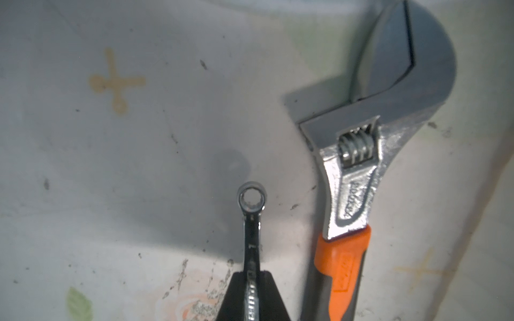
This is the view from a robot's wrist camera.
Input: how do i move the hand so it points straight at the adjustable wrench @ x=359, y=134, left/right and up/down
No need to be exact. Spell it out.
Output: Right by four centimetres; up by seven centimetres
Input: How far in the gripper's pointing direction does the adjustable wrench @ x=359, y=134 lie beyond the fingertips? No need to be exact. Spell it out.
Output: One centimetre
